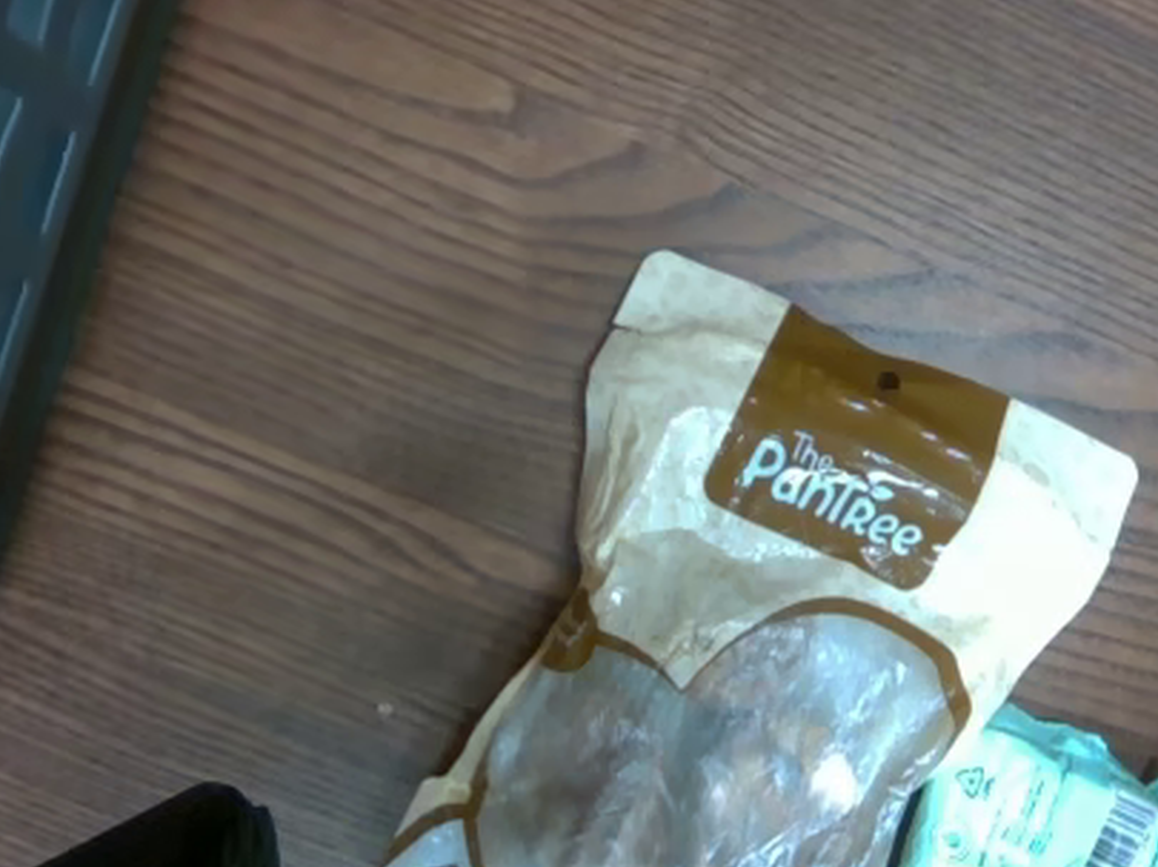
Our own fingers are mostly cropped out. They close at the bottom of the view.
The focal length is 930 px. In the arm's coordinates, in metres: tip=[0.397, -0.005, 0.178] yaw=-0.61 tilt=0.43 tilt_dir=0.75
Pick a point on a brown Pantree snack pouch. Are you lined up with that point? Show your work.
Brown Pantree snack pouch: pixel (844, 522)
Spot straight below the gripper: (654, 620)
Gap right in the image ≈ 0.051 m
Gap up in the image ≈ 0.025 m
Image right, in the arm's axes = (cos(yaw), sin(yaw)) = (cos(-0.61), sin(-0.61)) = (0.820, -0.573)
Image up, in the arm's axes = (-sin(yaw), cos(yaw)) = (0.573, 0.820)
Move = gap right × image right + gap up × image up = 0.051 × (0.820, -0.573) + 0.025 × (0.573, 0.820) = (0.056, -0.009) m
New position = tip + move = (0.397, -0.005) + (0.056, -0.009) = (0.453, -0.014) m
Length of the move = √(0.056² + (-0.009)²) = 0.057 m
Lined up (within 0.02 m)? 0.057 ≥ 0.02, so no
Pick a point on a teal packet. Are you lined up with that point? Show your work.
Teal packet: pixel (1042, 842)
Spot straight below the gripper: (654, 620)
Gap right in the image ≈ 0.114 m
Gap up in the image ≈ -0.068 m
Image right, in the arm's axes = (cos(yaw), sin(yaw)) = (cos(-0.61), sin(-0.61)) = (0.820, -0.573)
Image up, in the arm's axes = (-sin(yaw), cos(yaw)) = (0.573, 0.820)
Move = gap right × image right + gap up × image up = 0.114 × (0.820, -0.573) + (-0.068) × (0.573, 0.820) = (0.055, -0.121) m
New position = tip + move = (0.397, -0.005) + (0.055, -0.121) = (0.452, -0.126) m
Length of the move = √(0.055² + (-0.121)²) = 0.133 m
Lined up (within 0.02 m)? 0.133 ≥ 0.02, so no
